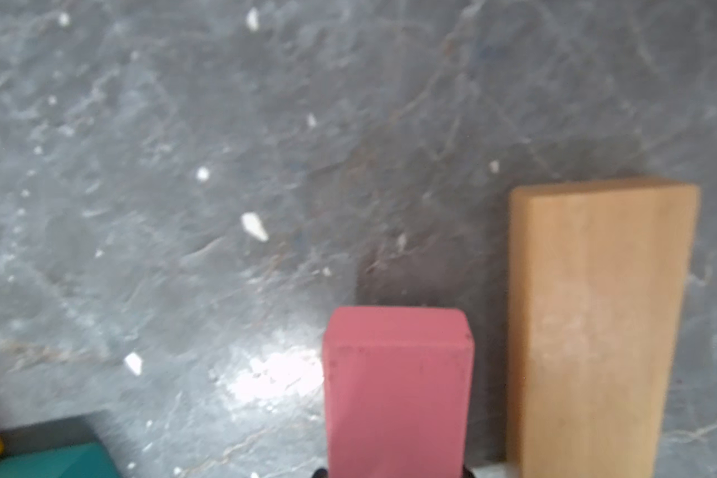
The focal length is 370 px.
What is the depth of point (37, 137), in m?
0.082
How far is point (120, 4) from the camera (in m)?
0.073
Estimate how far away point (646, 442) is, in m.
0.082
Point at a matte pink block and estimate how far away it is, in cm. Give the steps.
Position in the image: (398, 354)
Opposite edges: (328, 439), (463, 445)
Span in the image = sqrt((463 - 328)**2 + (445 - 439)**2) = 135 px
Physical span ~ 2.8 cm
Distance from the camera = focal length * physical span / span in the image = 370 * 2.8 / 135 = 7.7 cm
